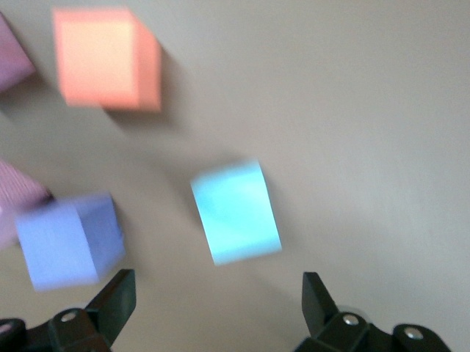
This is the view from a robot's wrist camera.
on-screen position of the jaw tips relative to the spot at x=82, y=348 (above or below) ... above
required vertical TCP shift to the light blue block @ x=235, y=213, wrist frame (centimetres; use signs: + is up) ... 3
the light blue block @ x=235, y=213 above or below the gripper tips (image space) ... above
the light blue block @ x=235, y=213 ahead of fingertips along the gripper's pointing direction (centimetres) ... 7
